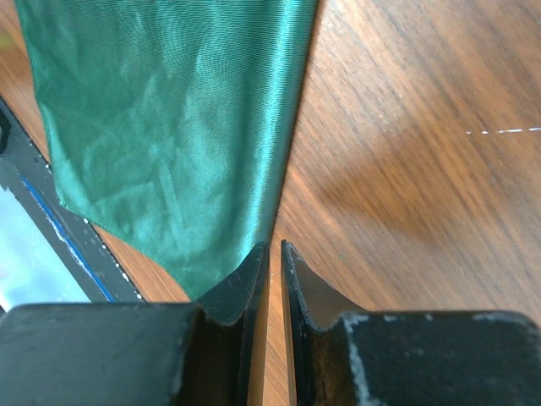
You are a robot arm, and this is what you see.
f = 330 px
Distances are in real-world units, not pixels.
(1) Report the point-to-point distance between the point at [223, 61] and the point at [221, 356].
Solution: About 6.0 inches.
(2) Depth to the point at [223, 61], please.
Solution: About 6.5 inches.
(3) Checking: how far is the point at [390, 285] from my camera right now?
Solution: About 6.8 inches.
(4) When you look at this photo, can you tell me which of the two, the point at [221, 356] or the point at [389, 261], is positioned farther away from the camera that took it?
Solution: The point at [389, 261].
(5) The point at [351, 298] — depth?
Solution: About 7.5 inches.
(6) please estimate depth for the point at [50, 59]
Solution: About 9.6 inches.
(7) Give the depth of the point at [204, 267] relative to the camera.
Solution: About 9.8 inches.
